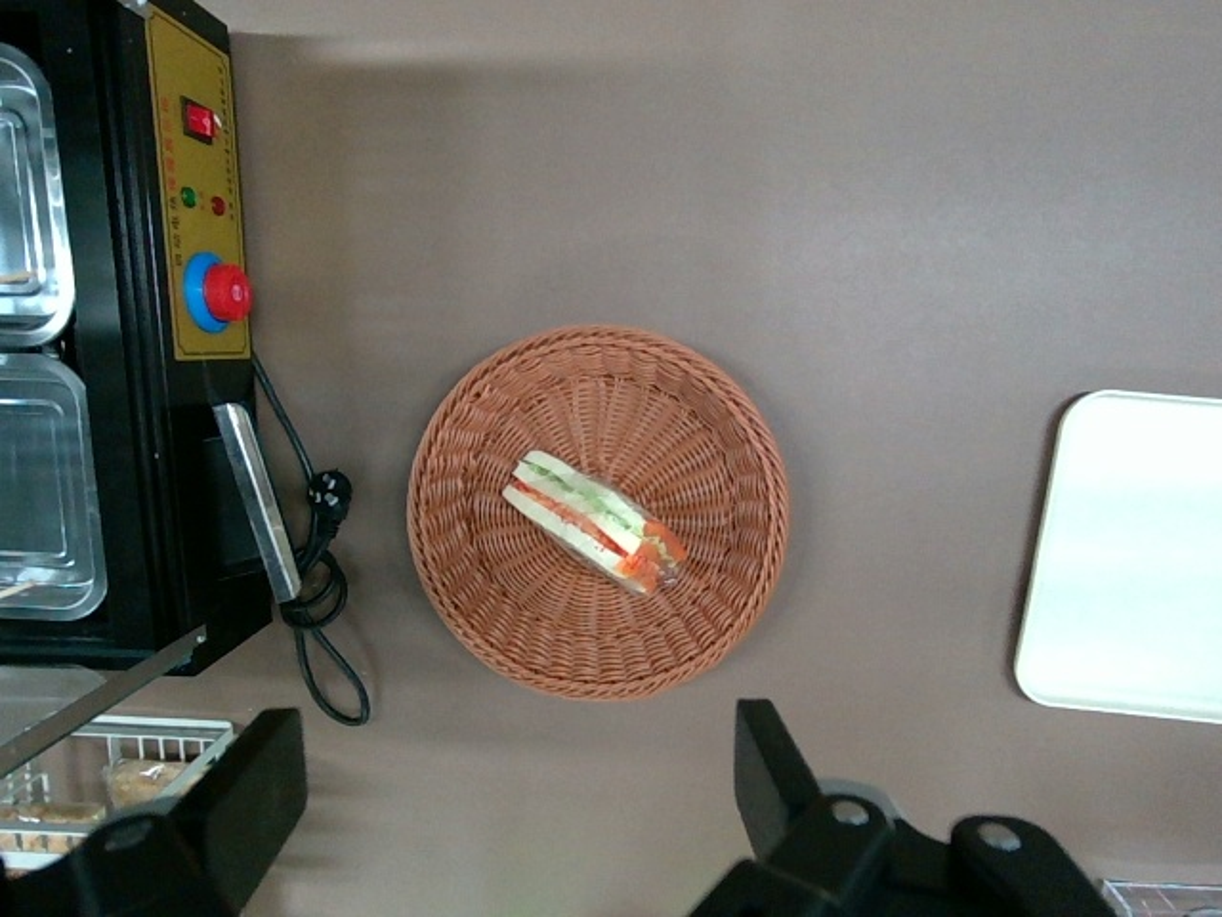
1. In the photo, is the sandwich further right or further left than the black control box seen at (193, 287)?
Right
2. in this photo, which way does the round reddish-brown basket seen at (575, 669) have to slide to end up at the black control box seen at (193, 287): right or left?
Left
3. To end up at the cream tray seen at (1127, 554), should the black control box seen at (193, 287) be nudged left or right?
Right
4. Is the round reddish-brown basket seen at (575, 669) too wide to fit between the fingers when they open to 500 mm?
No
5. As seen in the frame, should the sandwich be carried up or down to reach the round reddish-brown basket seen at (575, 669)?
Down
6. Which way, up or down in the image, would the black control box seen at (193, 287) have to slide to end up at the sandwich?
Down
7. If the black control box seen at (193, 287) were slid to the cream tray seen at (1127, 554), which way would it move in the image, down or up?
Down
